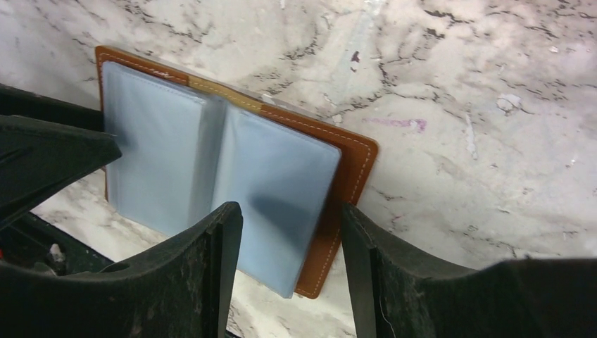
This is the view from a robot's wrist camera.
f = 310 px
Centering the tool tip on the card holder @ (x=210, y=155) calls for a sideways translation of 4.2 cm left.
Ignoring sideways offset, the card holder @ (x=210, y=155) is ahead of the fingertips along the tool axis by 2.8 cm.
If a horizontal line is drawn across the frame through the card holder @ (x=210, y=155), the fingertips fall below it.
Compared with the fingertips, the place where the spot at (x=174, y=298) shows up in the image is lower.
